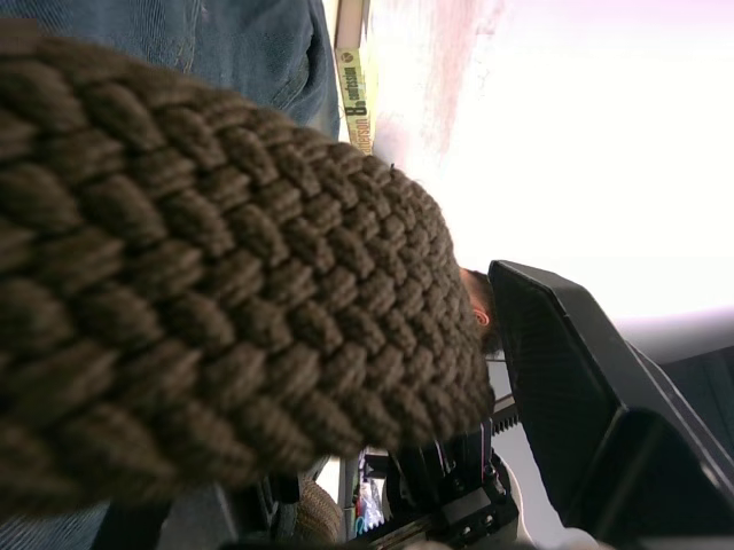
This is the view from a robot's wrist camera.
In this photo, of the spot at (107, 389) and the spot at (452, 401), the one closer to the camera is the spot at (107, 389).
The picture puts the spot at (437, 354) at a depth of 66 mm.
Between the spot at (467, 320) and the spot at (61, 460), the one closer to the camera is the spot at (61, 460).
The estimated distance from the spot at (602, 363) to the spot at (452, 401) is 21 mm.
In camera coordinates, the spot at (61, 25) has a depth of 135 mm.
